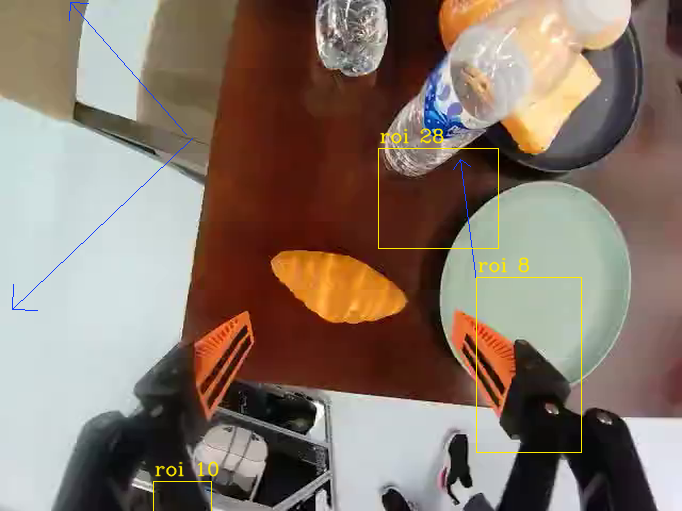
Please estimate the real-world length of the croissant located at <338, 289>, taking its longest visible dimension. 4.8 inches
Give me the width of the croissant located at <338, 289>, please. 2.6 inches
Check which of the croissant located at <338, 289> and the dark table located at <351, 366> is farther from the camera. The dark table
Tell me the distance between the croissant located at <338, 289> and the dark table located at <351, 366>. 4.3 inches
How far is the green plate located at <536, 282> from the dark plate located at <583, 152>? 6.5 inches
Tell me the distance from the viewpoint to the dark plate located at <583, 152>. 11.8 inches
